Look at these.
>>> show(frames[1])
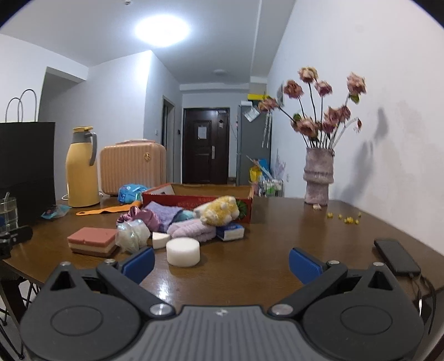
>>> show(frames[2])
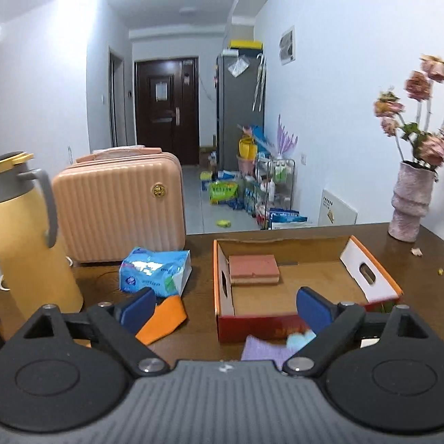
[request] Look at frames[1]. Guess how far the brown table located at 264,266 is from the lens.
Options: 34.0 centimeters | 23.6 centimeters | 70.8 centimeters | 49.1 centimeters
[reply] 34.0 centimeters
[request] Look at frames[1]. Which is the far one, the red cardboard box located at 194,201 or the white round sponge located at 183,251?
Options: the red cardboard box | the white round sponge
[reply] the red cardboard box
